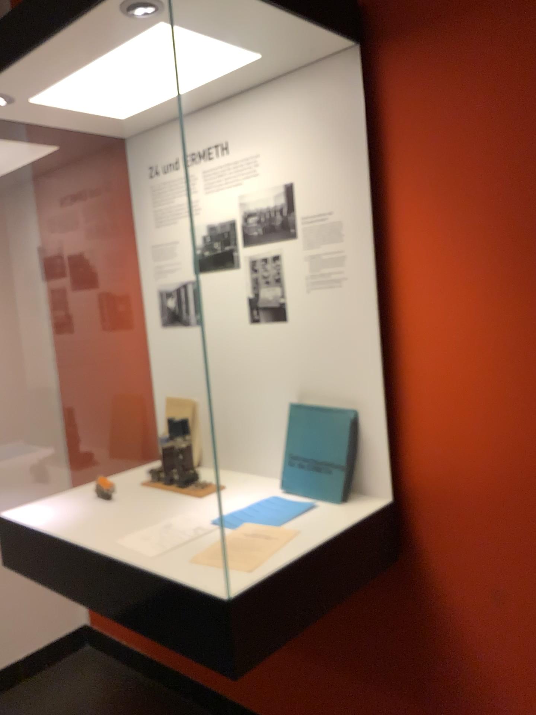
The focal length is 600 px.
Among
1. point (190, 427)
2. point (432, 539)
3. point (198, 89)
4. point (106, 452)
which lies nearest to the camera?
point (432, 539)

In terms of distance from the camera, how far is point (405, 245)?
4.61 ft

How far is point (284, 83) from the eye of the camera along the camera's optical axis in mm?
1552

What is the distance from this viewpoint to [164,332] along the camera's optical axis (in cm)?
202

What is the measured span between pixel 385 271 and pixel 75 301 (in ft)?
4.50

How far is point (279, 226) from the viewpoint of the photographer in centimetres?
163

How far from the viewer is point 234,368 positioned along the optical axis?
181 cm

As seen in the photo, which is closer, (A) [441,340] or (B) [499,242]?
(B) [499,242]

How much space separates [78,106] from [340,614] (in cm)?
203

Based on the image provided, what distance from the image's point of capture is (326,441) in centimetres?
153

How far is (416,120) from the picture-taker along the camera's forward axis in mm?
1351

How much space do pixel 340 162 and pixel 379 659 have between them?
128 centimetres

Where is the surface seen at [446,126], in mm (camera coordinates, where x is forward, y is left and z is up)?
(1303, -388, 483)

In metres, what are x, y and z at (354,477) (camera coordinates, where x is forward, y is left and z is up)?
(1.54, -0.22, -0.33)

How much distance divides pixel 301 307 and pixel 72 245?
39.3 inches

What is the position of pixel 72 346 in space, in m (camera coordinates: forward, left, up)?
(2.42, 0.78, 0.01)

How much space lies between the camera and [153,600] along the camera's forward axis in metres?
1.20

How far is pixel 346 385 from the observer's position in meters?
1.54

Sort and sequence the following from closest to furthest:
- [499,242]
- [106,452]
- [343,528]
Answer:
[499,242] → [343,528] → [106,452]

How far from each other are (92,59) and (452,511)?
130 centimetres

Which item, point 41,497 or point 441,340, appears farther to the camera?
point 41,497

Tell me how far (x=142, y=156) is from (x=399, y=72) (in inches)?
36.6
